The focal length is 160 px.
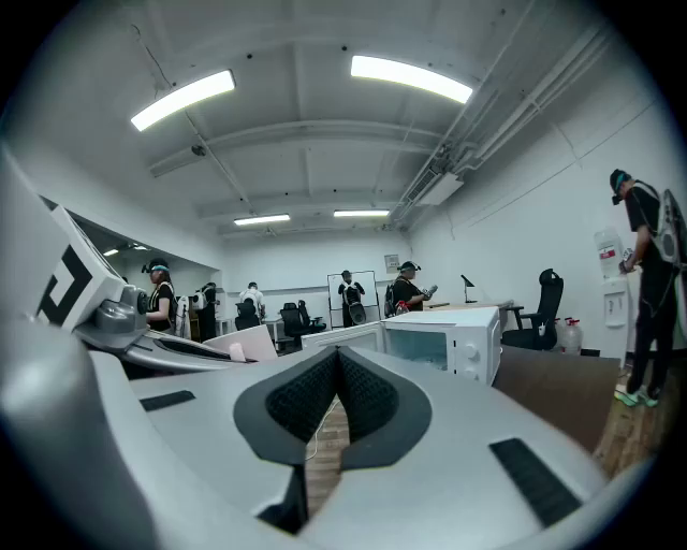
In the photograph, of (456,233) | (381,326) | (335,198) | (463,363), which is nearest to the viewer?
(463,363)

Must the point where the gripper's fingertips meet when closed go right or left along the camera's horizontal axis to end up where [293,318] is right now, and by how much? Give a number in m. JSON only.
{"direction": "left", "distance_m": 1.166}

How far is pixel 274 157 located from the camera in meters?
2.350

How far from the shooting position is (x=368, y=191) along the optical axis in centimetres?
359.8

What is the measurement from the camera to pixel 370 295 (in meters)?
4.089

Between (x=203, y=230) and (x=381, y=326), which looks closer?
(x=381, y=326)

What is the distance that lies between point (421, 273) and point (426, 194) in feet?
7.594

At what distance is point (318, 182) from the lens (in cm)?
314.6

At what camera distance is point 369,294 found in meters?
4.094

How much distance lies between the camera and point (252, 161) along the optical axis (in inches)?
91.92

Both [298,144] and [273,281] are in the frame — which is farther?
[273,281]

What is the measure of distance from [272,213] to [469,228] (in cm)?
424.1

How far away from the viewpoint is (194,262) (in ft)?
10.424

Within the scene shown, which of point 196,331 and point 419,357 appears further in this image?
point 196,331

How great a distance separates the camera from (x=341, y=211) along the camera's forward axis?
3.227 metres

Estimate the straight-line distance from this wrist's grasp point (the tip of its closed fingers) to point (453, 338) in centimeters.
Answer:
51.5

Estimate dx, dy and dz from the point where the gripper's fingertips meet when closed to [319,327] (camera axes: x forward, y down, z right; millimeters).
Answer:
(3878, 1370, -563)

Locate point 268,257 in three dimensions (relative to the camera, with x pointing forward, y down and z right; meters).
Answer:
(4.521, -0.412, -2.140)

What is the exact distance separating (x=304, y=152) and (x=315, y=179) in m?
0.744

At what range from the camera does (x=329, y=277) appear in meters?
4.174

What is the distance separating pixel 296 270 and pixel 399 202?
3.256m

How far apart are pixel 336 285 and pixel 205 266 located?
379.7cm

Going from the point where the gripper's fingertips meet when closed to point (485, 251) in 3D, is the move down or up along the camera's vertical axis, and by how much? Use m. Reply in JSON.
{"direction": "up", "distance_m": 0.394}

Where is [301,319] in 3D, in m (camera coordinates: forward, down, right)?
(3.980, 1.234, -1.037)

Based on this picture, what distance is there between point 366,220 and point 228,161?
3.567 metres

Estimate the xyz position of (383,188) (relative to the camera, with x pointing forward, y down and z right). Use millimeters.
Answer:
(3461, -1921, 975)

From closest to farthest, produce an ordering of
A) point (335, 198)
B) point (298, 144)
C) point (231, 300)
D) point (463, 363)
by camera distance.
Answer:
point (463, 363) < point (298, 144) < point (335, 198) < point (231, 300)
